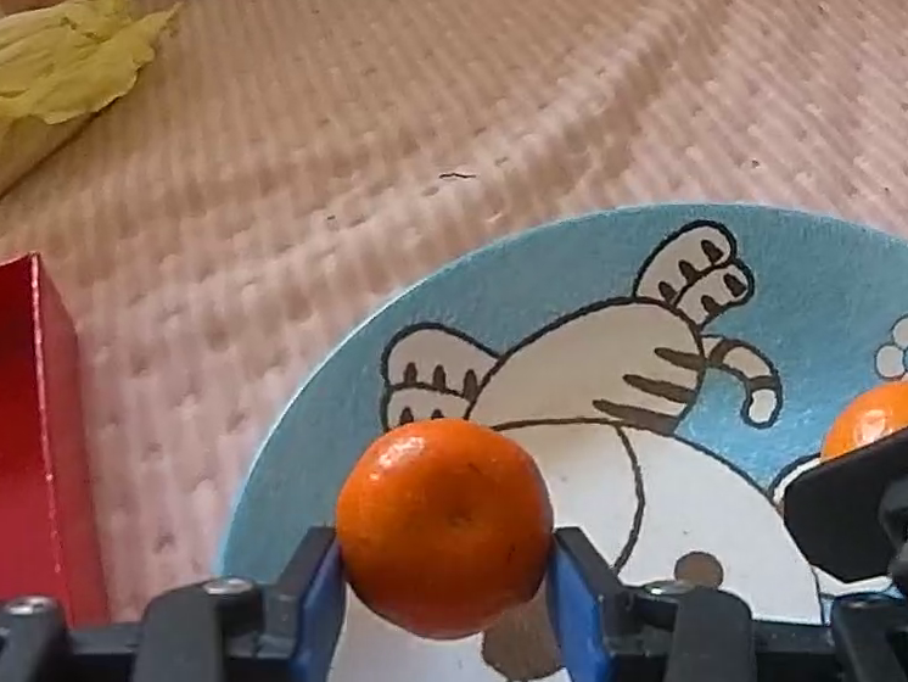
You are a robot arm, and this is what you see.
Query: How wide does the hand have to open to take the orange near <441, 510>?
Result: 3.7 centimeters
